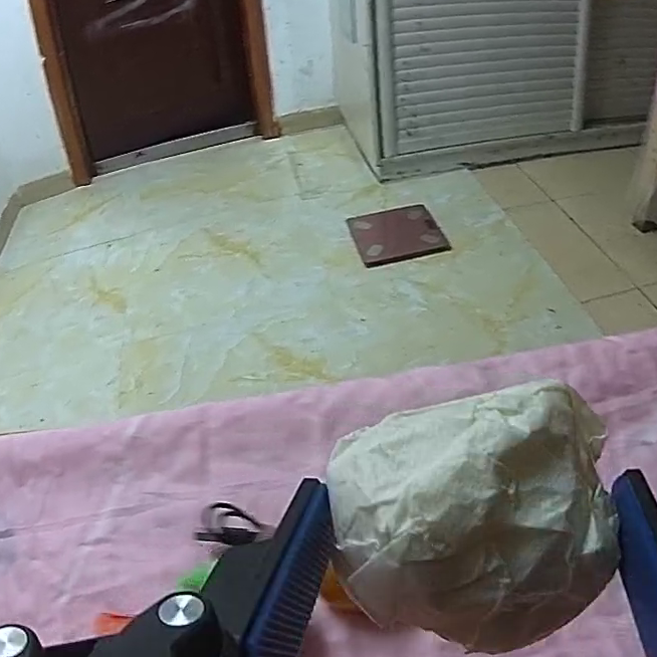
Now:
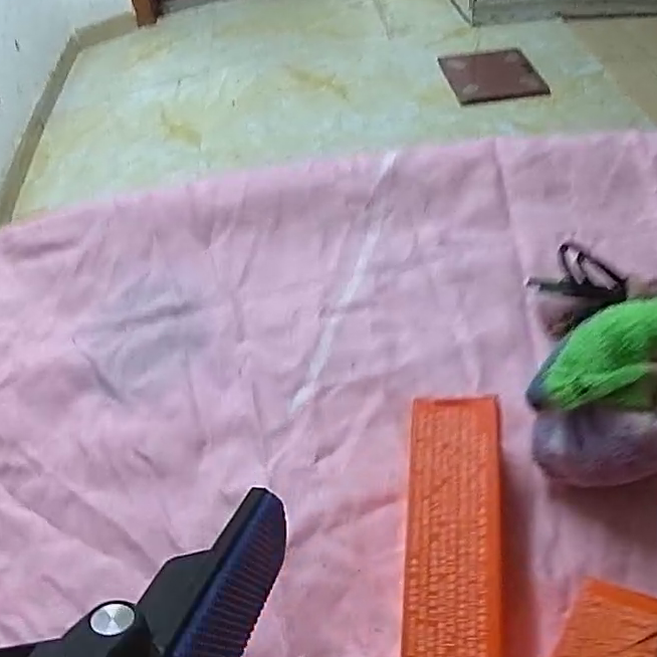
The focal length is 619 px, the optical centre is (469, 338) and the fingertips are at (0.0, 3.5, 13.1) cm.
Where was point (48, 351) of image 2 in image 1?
out of view
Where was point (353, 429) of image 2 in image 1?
[85, 625]
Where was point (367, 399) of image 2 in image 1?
[95, 606]
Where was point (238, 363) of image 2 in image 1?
[31, 575]
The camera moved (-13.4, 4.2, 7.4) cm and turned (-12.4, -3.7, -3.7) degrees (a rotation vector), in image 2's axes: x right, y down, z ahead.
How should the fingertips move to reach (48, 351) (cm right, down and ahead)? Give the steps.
Same point in image 1: out of view, so can't triangulate
Estimated depth ≈ 19.6 cm
Right of the camera ≈ -16.0 cm
Down from the camera ≈ 0.5 cm
From the fingertips = (right, down, depth) − fingertips = (-16.0, 0.5, 19.6) − (0.0, 3.5, 13.1) = (-16.0, -3.0, 6.5) cm
Would closing now pinch that exact spot? no
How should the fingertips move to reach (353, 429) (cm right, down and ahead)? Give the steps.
Same point in image 1: (85, 625)
Lens distortion: too large to triangulate
Estimated depth ≈ 18.4 cm
Right of the camera = (x − centre x) × depth / focal length = (353 − 469) × 18.4 / 619 = -3.4 cm
Down from the camera = (y − centre y) × depth / focal length = (429 − 338) × 18.4 / 619 = 2.7 cm
From the fingertips = (right, down, depth) − fingertips = (-3.4, 2.7, 18.4) − (0.0, 3.5, 13.1) = (-3.4, -0.8, 5.3) cm
Would closing now pinch that exact spot? no
